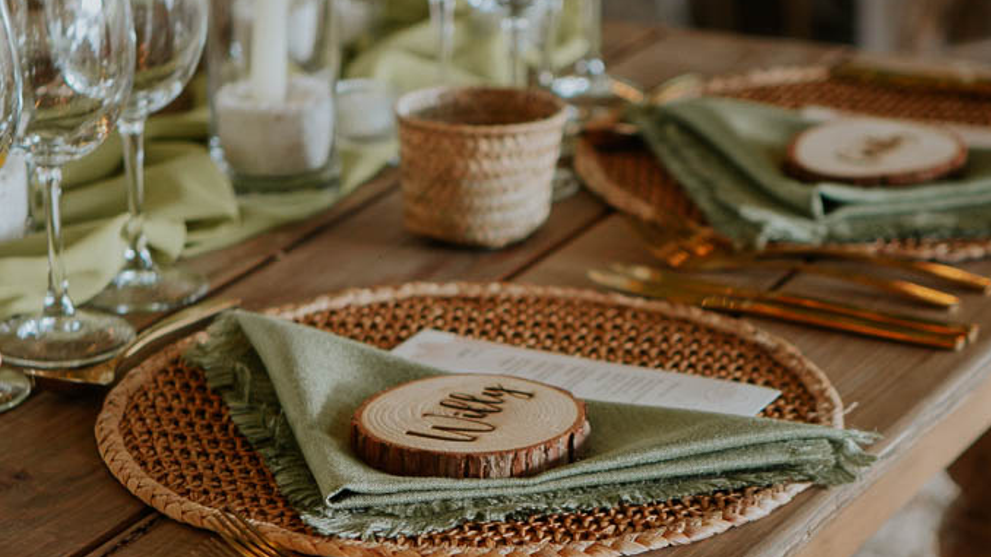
Checking the woven seagrass placemat located at [591, 325] against the green linen napkin located at [371, 503], the one with less depth is the green linen napkin.
